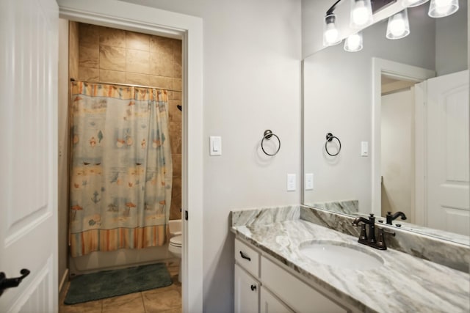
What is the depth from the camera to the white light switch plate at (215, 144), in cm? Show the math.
Opposite edges: (215, 136), (215, 155)
Actual size parallel to the image plane ≈ 11.9 cm
Apparent size = 155 - 136 = 19 px
Focal length ≈ 260 px
Distance from the camera = focal length × actual size / apparent size = 260 × 11.9 / 19 = 162.8 cm
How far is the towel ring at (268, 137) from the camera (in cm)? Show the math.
Opposite edges: (270, 129), (270, 156)
Actual size parallel to the image plane ≈ 17.5 cm
Apparent size = 156 - 129 = 27 px
Distance from the camera = focal length × actual size / apparent size = 260 × 17.5 / 27 = 168.5 cm
